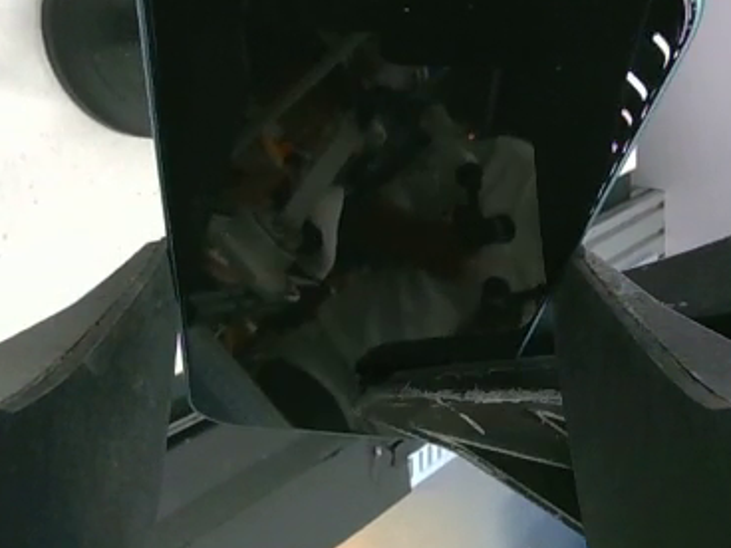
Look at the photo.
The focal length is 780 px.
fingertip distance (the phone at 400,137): 1.7 inches.
